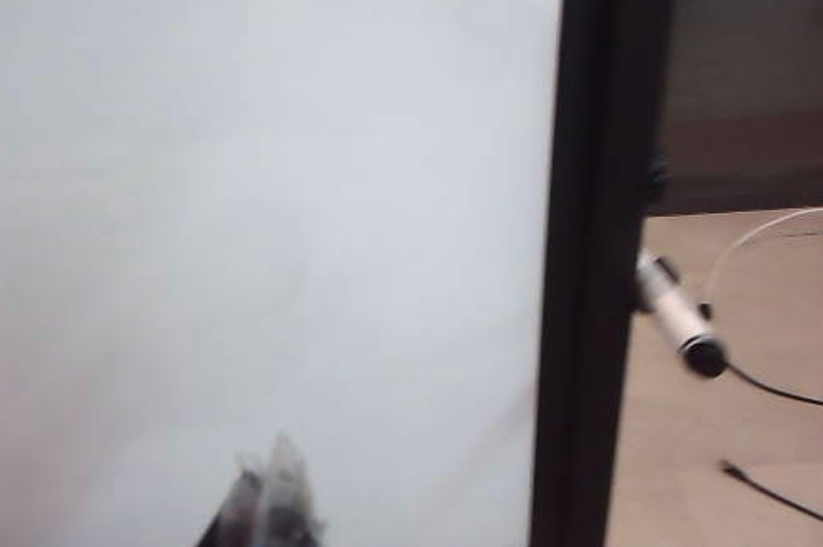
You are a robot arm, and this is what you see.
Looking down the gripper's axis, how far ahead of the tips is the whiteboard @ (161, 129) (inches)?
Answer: 8.4in from the fingertips.
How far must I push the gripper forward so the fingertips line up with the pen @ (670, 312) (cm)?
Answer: 17.4cm from the fingertips.
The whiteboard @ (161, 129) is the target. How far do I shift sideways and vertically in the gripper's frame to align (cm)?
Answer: Shift 6.7cm left and 5.7cm down.
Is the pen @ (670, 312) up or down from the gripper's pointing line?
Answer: Shift down.
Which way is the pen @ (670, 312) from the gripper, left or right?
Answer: Pretty sure it's right.
